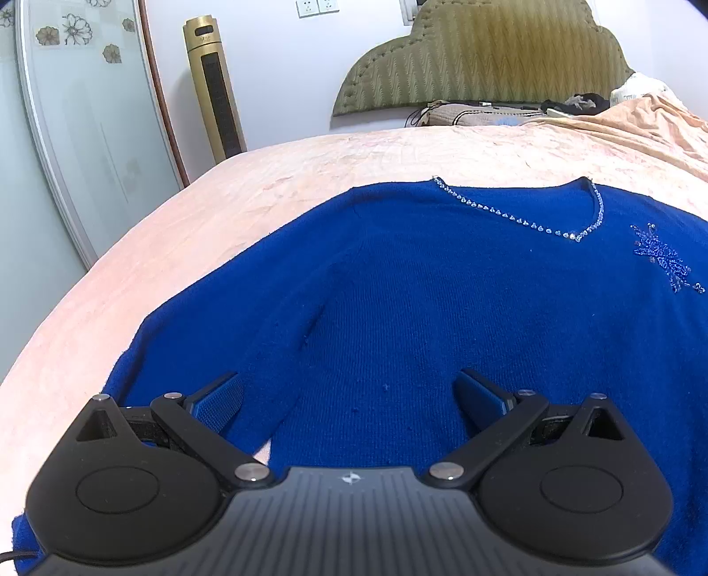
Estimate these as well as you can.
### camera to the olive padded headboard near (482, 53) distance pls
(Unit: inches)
The olive padded headboard near (482, 53) sits about 44.7 in away.

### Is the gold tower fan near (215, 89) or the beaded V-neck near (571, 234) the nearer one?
Closer: the beaded V-neck

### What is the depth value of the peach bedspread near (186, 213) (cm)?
Roughly 40.7 cm.

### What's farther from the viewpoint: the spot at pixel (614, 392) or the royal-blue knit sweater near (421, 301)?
The farther one is the royal-blue knit sweater near (421, 301).

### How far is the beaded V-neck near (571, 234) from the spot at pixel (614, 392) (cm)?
roughly 15.2 cm

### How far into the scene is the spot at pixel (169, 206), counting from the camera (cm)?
About 45.9 cm from the camera.

